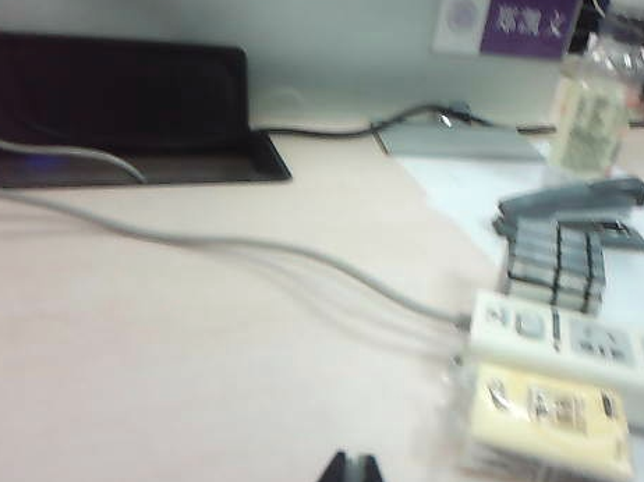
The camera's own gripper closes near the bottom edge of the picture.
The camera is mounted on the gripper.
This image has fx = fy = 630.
Question: What about the button at (530, 322), within 60 cm of the jaw tips? True or false?
Answer: True

